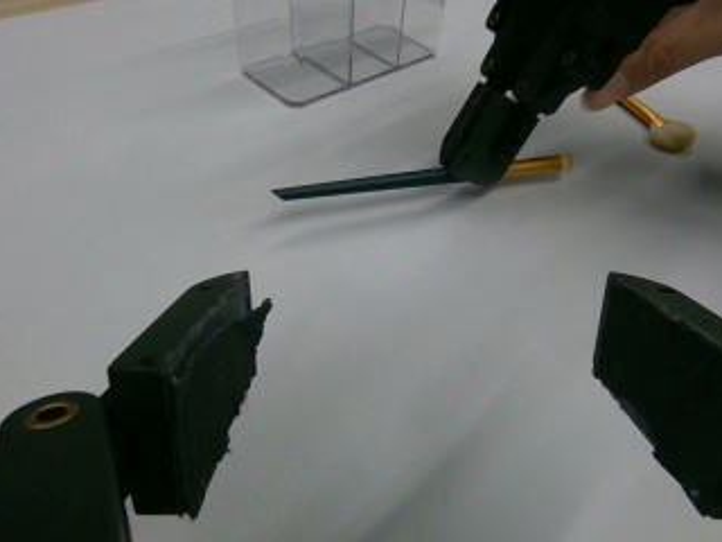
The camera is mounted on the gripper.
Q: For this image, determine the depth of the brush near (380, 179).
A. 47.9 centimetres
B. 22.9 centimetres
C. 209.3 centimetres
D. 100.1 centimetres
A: B
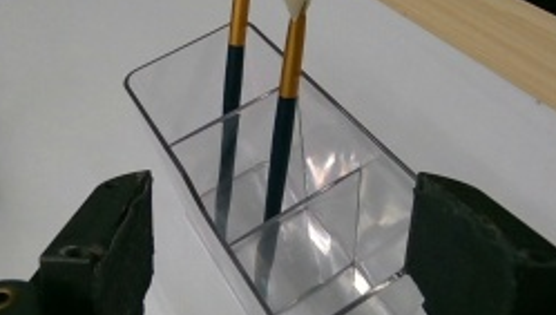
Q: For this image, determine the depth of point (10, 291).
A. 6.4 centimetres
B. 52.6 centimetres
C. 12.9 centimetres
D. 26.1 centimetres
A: A
